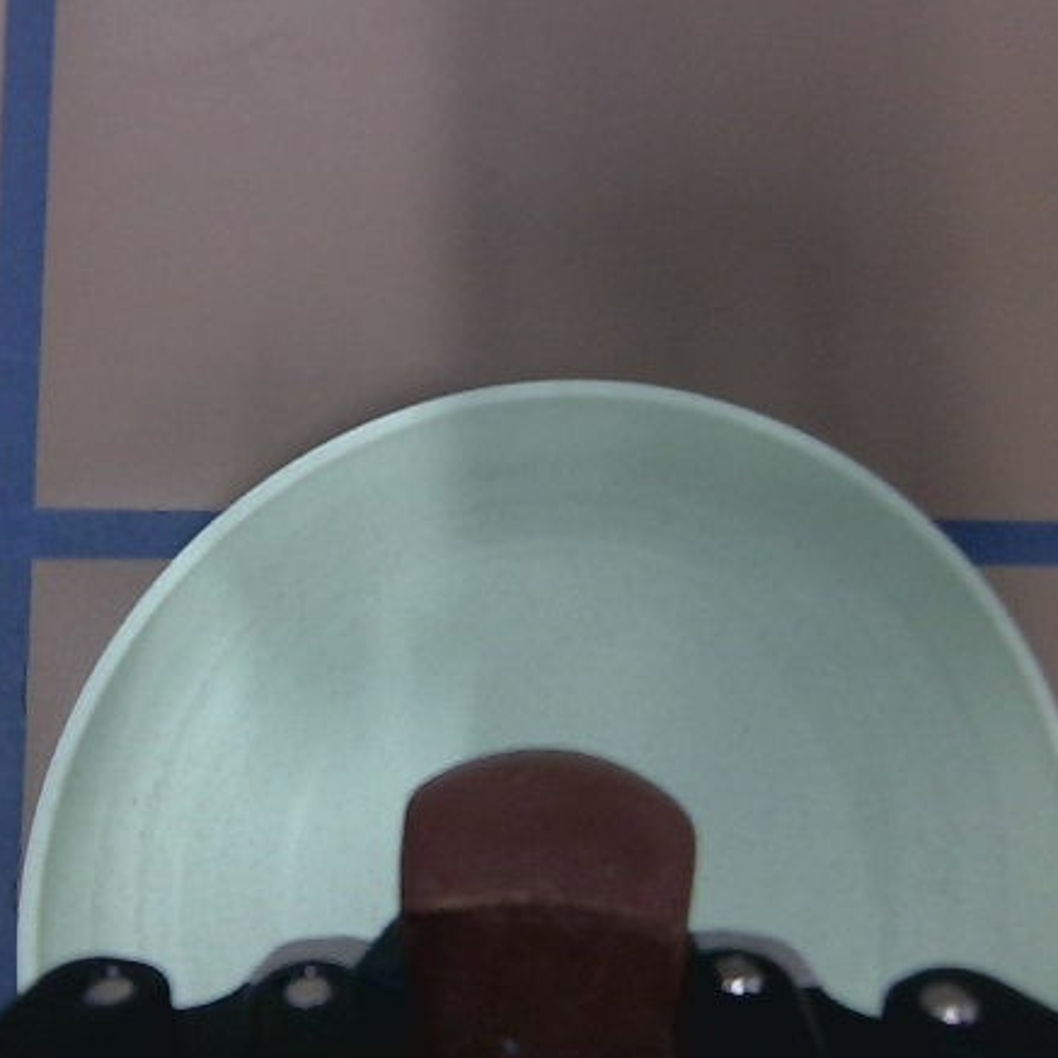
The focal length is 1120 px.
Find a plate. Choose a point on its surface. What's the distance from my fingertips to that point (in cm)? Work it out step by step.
Where the fingertips would meet: pixel (536, 887), depth ≈ 16.0 cm
Plate: pixel (640, 577), depth ≈ 22.8 cm
Ahead = object depth - fingertip depth = 22.8 - 16.0 = 6.8 cm
Right of the fingertips ≈ 2.6 cm
Down from the fingertips ≈ -3.9 cm
Total distance = √(ahead² + right² + down²) = √(6.8² + 2.6² + (-3.9)²) = 8.3 cm
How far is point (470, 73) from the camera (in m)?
0.24
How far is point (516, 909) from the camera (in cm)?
11.8
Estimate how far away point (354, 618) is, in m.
0.22
